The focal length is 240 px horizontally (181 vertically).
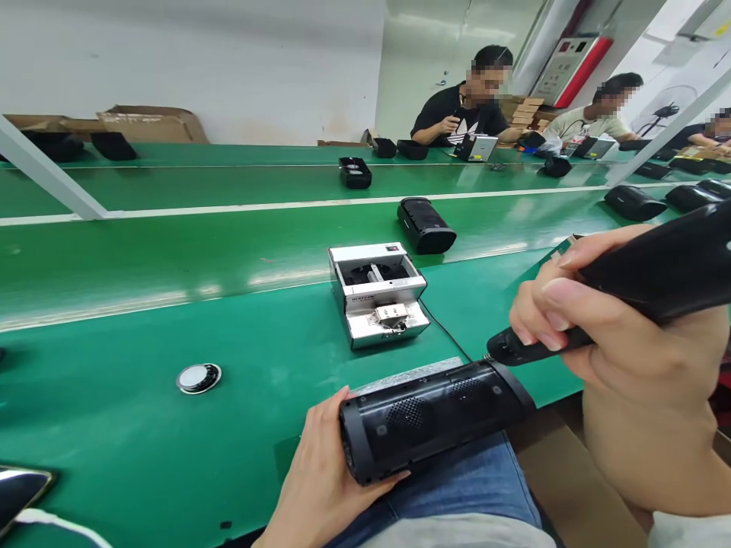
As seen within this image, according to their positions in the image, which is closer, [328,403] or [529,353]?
[529,353]

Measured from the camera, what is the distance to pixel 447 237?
573 mm

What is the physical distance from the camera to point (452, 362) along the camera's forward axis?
40.0cm

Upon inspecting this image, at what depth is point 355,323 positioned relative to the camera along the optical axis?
36.8 centimetres

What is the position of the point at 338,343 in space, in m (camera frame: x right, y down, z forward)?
(-0.046, 0.159, 0.421)

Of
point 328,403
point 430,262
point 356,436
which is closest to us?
point 356,436

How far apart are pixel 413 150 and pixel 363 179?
1.857 feet

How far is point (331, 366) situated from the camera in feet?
1.28

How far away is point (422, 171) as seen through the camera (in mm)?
1408

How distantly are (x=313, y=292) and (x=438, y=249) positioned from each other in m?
0.34

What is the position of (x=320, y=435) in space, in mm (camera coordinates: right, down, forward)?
(-50, 241, 273)

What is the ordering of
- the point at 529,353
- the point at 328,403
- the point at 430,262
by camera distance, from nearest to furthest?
the point at 529,353 < the point at 328,403 < the point at 430,262

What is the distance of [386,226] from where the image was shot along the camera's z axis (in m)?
0.71

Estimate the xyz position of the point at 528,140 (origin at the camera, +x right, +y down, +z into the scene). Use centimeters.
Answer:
(83.0, -90.9, 115.8)

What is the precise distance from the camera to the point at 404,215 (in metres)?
0.67

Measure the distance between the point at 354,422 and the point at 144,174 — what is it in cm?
134.6

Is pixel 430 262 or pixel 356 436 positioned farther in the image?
pixel 430 262

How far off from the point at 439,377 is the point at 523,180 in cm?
168.6

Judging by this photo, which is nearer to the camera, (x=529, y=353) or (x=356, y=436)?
(x=529, y=353)

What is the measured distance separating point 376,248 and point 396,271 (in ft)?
0.21

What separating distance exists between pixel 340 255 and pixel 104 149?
126.2 centimetres

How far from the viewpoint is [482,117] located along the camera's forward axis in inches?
58.72

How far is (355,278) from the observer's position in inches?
16.99
